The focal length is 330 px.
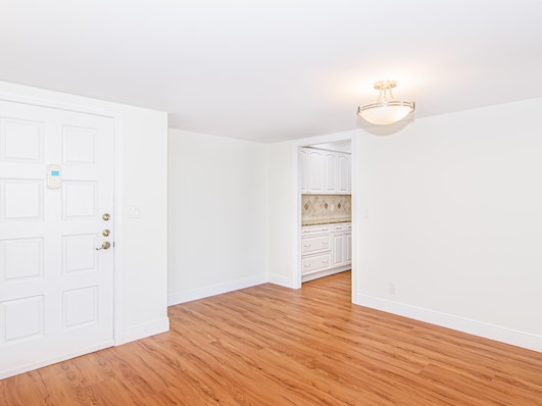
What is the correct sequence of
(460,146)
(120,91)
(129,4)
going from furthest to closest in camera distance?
1. (460,146)
2. (120,91)
3. (129,4)

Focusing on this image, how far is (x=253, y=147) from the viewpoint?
529 centimetres

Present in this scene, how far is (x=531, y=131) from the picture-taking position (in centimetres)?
301

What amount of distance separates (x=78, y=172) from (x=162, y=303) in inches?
60.9

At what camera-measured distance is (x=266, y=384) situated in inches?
98.1

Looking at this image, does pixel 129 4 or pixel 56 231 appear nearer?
pixel 129 4

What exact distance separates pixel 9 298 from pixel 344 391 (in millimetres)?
2687

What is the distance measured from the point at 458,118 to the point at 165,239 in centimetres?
334

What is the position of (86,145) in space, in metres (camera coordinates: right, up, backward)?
(-1.68, 0.52, -2.99)

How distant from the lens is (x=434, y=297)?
3.65m

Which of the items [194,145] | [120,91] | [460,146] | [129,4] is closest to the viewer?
[129,4]

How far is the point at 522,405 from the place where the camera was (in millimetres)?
2206

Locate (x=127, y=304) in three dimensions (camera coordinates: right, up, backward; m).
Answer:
(-1.40, -0.99, -3.22)

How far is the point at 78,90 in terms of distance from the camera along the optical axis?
277 cm

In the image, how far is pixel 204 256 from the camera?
4669 mm

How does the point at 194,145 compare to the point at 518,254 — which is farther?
the point at 194,145

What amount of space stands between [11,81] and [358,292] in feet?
13.8

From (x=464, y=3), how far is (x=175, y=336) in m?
3.48

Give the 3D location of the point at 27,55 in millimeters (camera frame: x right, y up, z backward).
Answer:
(-1558, 942, -2100)

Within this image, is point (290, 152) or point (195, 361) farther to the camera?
point (290, 152)

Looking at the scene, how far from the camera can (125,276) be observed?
3.20 m

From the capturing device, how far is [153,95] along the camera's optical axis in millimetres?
2884

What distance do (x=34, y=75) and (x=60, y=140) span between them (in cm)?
57
